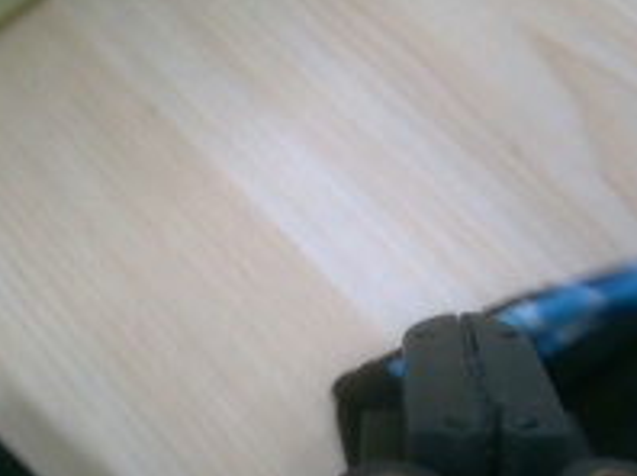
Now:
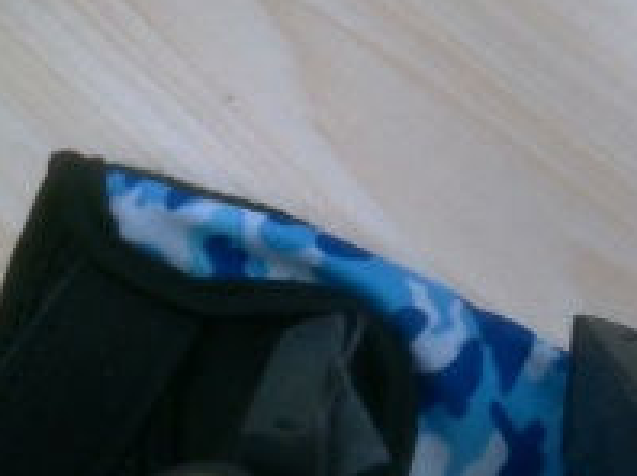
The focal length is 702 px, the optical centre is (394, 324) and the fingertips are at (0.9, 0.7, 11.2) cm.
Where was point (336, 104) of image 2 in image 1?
[623, 158]
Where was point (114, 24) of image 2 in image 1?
[410, 82]
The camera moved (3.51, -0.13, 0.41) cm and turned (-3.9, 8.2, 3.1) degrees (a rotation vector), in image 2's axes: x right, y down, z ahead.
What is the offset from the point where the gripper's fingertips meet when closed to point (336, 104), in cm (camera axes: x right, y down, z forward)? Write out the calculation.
Same point in image 1: (623, 158)
Lens distortion: small
Corrected for the turn = (623, 158) rotated by (3.9, -8.2, -3.1) degrees = (509, 104)
Disparity in x = 509 − 336 = 173 px
Pixels from centre = 509 − 394 = 115 px
Depth = (focal length × move right − pixels from centre × move ahead) ÷ disparity = (702 × 3.51 − 115 × 0.41) ÷ 173 = (2464.02 − 47.15) ÷ 173 = 2416.87 ÷ 173 = 14.0 cm
Right of the camera = (x − centre x) × depth ÷ focal length = (336 − 394) × 14.0 ÷ 702 = -1.2 cm
Down from the camera = (y − centre y) × depth ÷ focal length = (104 − 324) × 14.0 ÷ 702 = -4.4 cm
From the fingertips = (right, down, depth) − fingertips = (-1.2, -4.4, 14.0) − (0.9, 0.7, 11.2) = (-2.1, -5.1, 2.8) cm
Is that point where the fingertips would close? no
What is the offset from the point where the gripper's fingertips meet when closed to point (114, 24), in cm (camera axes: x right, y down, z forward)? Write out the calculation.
Same point in image 1: (410, 82)
Lens distortion: small
Corrected for the turn = (410, 82) rotated by (3.9, -8.2, -3.1) degrees = (293, 27)
Disparity in x = 293 − 114 = 179 px
Pixels from centre = 293 − 394 = -101 px
Depth = (focal length × move right − pixels from centre × move ahead) ÷ disparity = (702 × 3.51 − (-101) × 0.41) ÷ 179 = (2464.02 − (-41.41)) ÷ 179 = 2505.43 ÷ 179 = 14.0 cm
Right of the camera = (x − centre x) × depth ÷ focal length = (114 − 394) × 14.0 ÷ 702 = -5.6 cm
Down from the camera = (y − centre y) × depth ÷ focal length = (24 − 324) × 14.0 ÷ 702 = -6.0 cm
From the fingertips = (right, down, depth) − fingertips = (-5.6, -6.0, 14.0) − (0.9, 0.7, 11.2) = (-6.5, -6.7, 2.8) cm
Is that point where the fingertips would close? no
